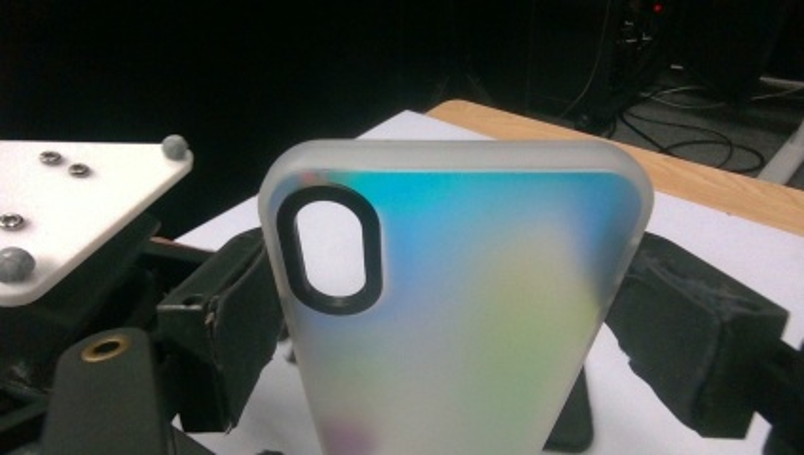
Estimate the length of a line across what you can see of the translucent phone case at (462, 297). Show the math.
Physical size ≈ 6.5 cm
Edge pixels: (281, 297), (615, 297)
Size in pixels = 615 − 281 = 334 px
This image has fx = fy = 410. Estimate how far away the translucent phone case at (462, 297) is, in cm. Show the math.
Depth = focal length × physical size / size in pixels = 410 × 6.5 / 334 = 8.0 cm
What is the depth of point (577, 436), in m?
0.227
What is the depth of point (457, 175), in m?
0.065
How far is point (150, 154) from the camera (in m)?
0.115
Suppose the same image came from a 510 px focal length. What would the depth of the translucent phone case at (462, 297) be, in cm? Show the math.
Depth = focal length × physical size / size in pixels = 510 × 6.5 / 334 = 9.9 cm
